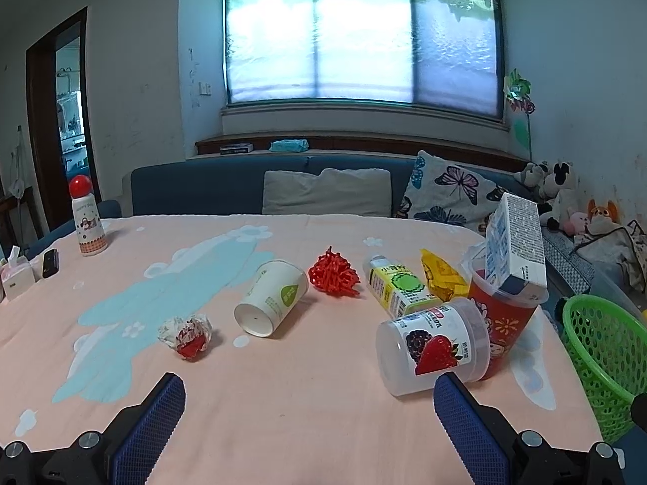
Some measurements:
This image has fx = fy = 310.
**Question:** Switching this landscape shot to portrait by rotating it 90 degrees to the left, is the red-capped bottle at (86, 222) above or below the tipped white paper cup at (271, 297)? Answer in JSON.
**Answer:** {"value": "below"}

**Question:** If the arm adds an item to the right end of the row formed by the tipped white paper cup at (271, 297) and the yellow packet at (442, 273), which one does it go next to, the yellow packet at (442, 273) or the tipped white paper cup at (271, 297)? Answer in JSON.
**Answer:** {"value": "the yellow packet"}

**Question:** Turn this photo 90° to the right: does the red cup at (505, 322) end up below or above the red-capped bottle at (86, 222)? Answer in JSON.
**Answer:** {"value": "below"}

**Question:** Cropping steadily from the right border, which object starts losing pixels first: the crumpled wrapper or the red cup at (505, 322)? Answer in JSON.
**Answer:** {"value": "the red cup"}

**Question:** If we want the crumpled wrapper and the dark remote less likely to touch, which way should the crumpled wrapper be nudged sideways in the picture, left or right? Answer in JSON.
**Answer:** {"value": "right"}

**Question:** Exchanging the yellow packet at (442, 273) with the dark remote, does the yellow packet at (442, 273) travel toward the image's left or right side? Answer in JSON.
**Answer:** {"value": "left"}

